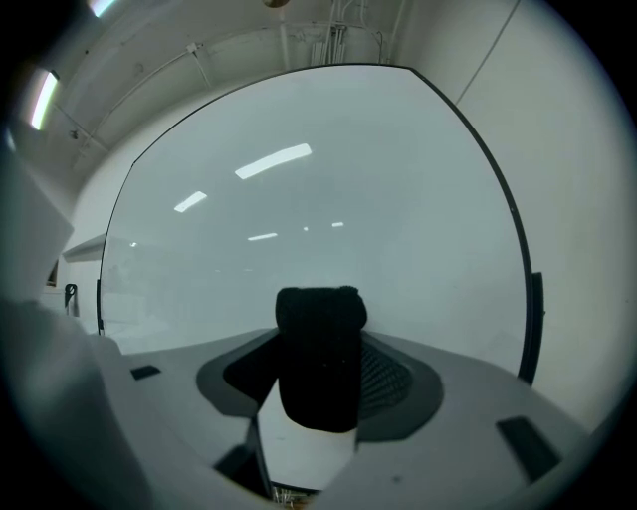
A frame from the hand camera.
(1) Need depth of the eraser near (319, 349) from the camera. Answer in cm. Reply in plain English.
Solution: Seen from the camera, the eraser near (319, 349) lies at a depth of 9.1cm.
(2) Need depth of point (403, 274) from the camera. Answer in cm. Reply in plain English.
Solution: Seen from the camera, point (403, 274) lies at a depth of 12.3cm.
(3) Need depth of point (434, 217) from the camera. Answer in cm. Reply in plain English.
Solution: Seen from the camera, point (434, 217) lies at a depth of 12.9cm.
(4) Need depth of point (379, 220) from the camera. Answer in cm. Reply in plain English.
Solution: Seen from the camera, point (379, 220) lies at a depth of 13.6cm.
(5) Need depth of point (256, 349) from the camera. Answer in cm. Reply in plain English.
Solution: Seen from the camera, point (256, 349) lies at a depth of 7.2cm.
